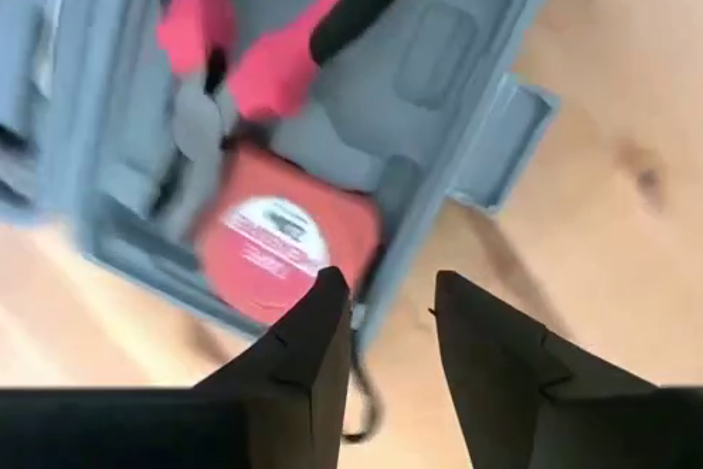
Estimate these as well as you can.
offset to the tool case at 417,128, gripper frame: 10 millimetres to the right, 31 millimetres up, 58 millimetres forward
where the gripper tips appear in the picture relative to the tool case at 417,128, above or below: below
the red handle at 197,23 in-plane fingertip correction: 60 millimetres to the left, 64 millimetres up
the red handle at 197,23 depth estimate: 143 millimetres
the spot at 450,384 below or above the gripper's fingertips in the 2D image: below
